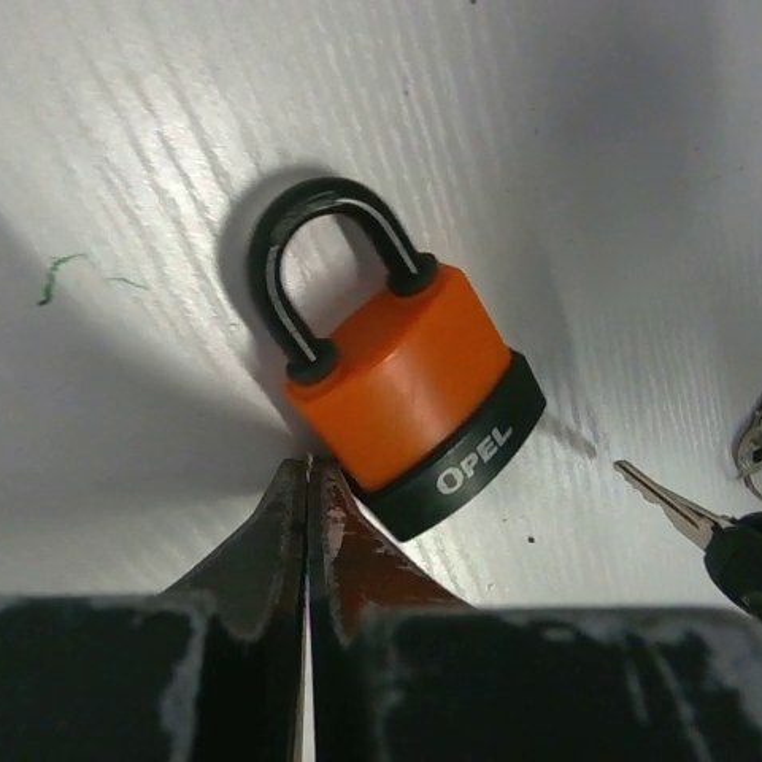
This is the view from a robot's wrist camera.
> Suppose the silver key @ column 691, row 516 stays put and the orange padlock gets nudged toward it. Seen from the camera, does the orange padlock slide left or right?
Right.
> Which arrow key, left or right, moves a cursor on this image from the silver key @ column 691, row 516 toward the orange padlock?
Left.
